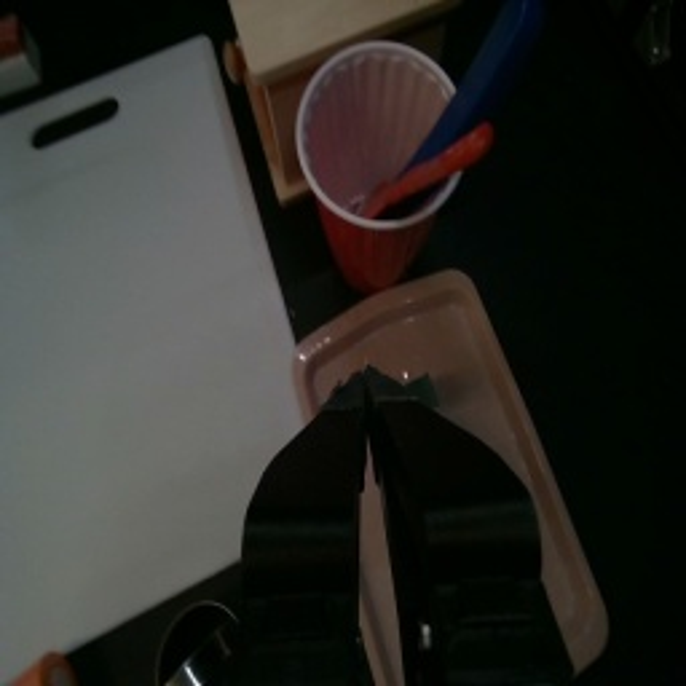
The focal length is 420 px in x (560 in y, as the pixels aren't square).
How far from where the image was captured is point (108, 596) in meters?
0.28

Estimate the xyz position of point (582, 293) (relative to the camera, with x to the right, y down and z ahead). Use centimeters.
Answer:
(19.2, -3.1, 33.8)

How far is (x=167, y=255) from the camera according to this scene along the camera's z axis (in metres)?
0.35

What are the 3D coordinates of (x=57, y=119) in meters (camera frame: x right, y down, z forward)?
(-0.275, -0.161, 0.396)

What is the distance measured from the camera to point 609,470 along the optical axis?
0.981 feet

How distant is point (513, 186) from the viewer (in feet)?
1.21

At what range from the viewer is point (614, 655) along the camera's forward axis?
0.875ft

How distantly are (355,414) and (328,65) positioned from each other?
0.21 m

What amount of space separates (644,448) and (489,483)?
0.979 ft

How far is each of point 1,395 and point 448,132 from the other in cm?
35.6

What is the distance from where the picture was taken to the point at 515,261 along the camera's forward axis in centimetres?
34.7

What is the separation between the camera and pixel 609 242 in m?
0.35

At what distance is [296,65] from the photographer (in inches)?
11.01

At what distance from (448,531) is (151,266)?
0.34m

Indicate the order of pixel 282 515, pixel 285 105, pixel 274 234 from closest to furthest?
1. pixel 282 515
2. pixel 285 105
3. pixel 274 234

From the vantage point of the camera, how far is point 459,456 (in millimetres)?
86

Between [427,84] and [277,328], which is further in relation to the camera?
[277,328]

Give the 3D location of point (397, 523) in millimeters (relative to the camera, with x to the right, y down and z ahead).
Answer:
(14, 36, 111)

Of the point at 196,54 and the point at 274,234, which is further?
the point at 196,54

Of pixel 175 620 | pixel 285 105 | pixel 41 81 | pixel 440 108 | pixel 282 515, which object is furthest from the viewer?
pixel 41 81

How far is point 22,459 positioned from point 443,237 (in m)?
0.35

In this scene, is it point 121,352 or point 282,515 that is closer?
point 282,515

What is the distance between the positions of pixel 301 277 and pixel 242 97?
16.0 cm
